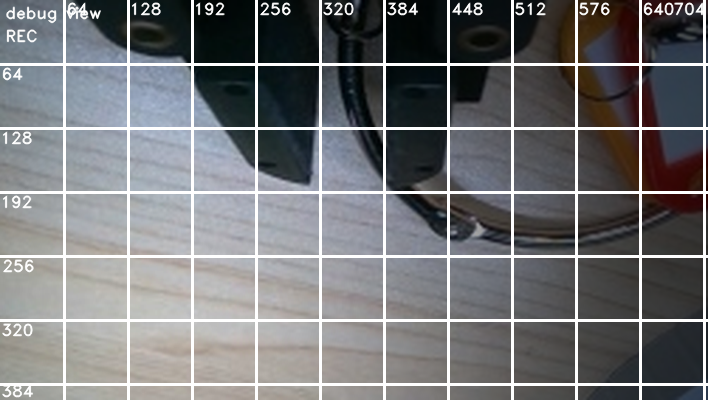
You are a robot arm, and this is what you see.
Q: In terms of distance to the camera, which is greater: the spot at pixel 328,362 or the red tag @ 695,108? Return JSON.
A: {"value": "spot at pixel 328,362"}
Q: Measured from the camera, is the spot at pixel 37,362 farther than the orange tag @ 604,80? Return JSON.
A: {"value": true}
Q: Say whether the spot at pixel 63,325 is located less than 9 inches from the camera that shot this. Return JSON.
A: {"value": true}
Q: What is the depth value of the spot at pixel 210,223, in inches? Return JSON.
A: {"value_in": 5.0}
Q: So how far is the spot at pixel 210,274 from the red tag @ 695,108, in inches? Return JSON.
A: {"value_in": 4.0}
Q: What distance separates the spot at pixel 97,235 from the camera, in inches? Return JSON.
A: {"value_in": 5.0}
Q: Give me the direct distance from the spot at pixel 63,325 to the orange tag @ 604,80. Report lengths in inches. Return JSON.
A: {"value_in": 4.7}
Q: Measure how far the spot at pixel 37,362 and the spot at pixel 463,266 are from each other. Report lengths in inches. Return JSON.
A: {"value_in": 3.7}
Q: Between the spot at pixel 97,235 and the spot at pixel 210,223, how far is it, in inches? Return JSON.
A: {"value_in": 0.9}
